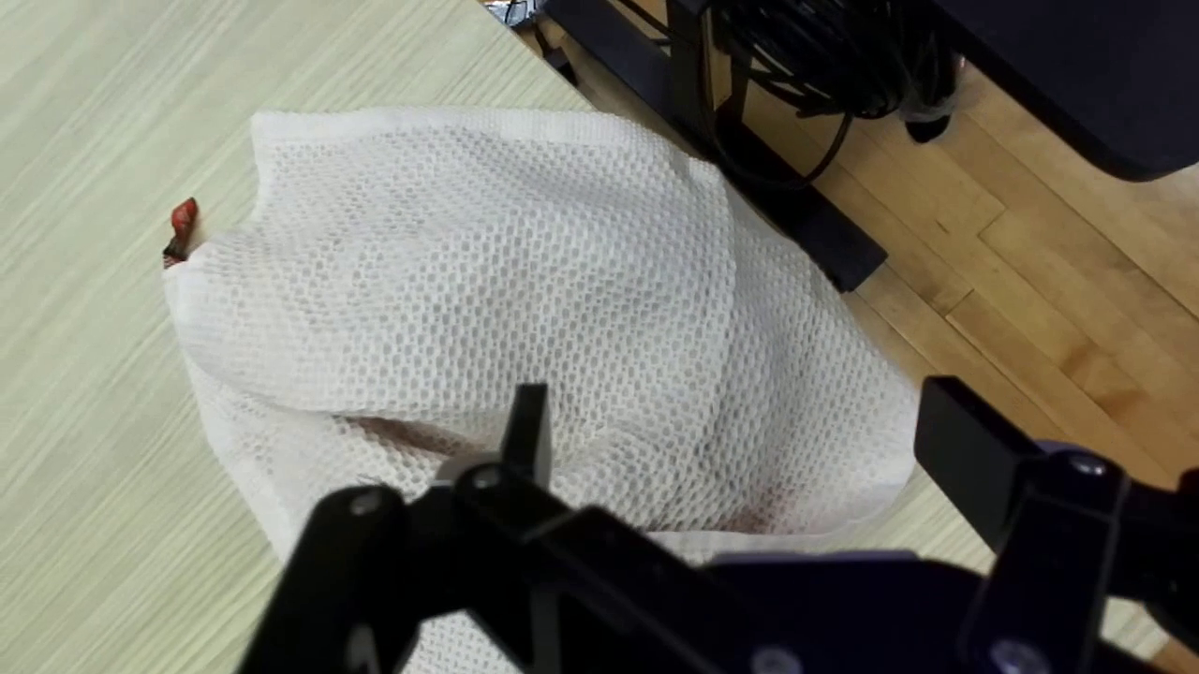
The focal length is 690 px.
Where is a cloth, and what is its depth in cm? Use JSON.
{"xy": [488, 281], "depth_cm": 27.2}
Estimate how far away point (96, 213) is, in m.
0.351
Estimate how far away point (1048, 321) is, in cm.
96.8
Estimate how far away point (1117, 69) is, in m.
0.231
